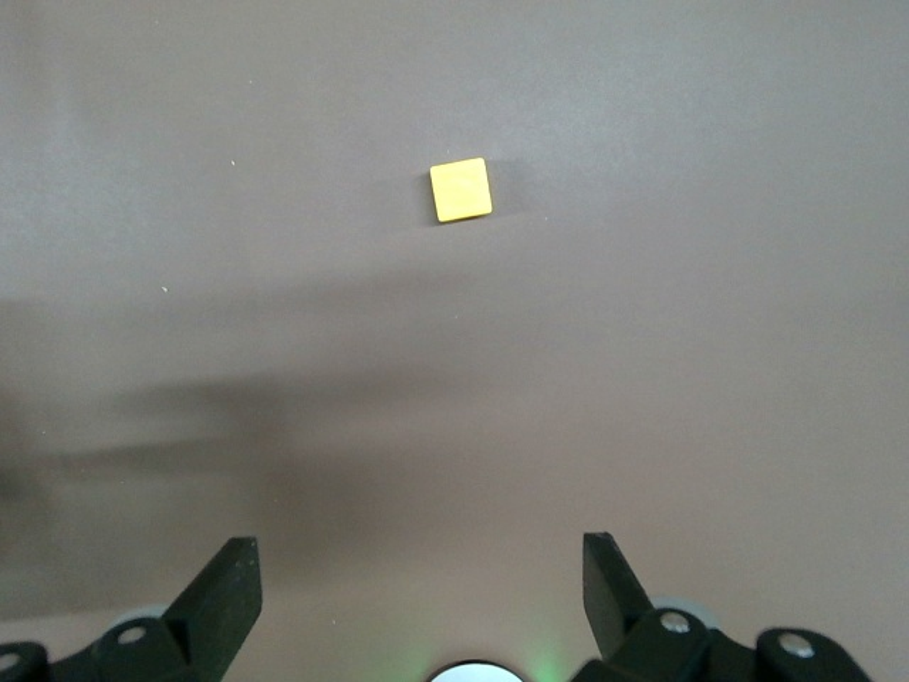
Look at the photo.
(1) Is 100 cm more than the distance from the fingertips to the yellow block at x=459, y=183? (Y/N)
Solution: Y
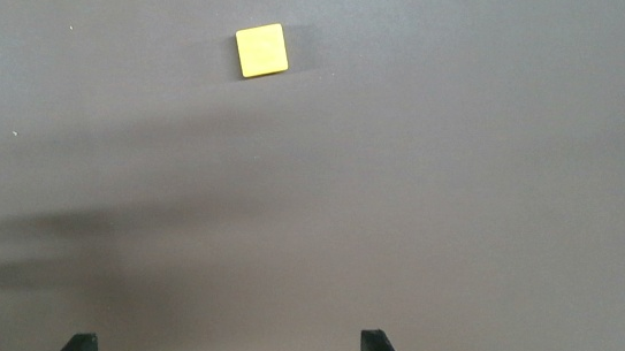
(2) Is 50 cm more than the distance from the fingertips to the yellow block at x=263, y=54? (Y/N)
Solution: Y
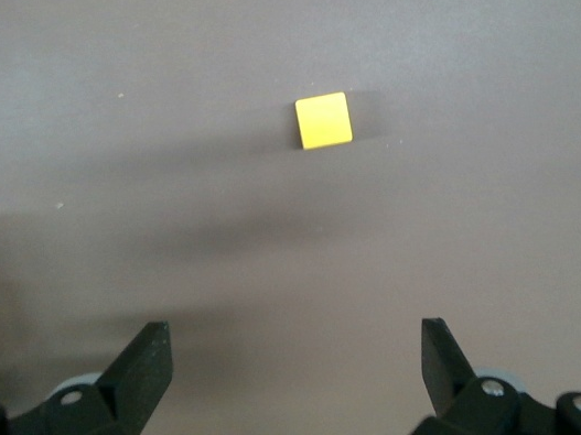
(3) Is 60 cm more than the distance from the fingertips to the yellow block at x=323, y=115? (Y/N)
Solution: Y
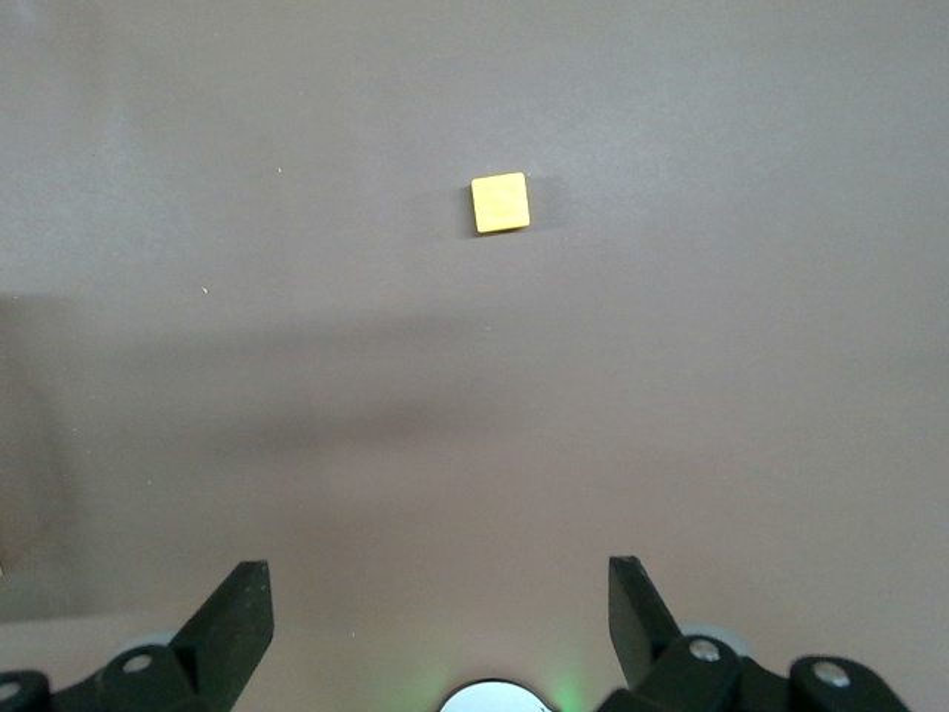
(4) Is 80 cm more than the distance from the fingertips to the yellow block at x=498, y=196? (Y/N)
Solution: Y
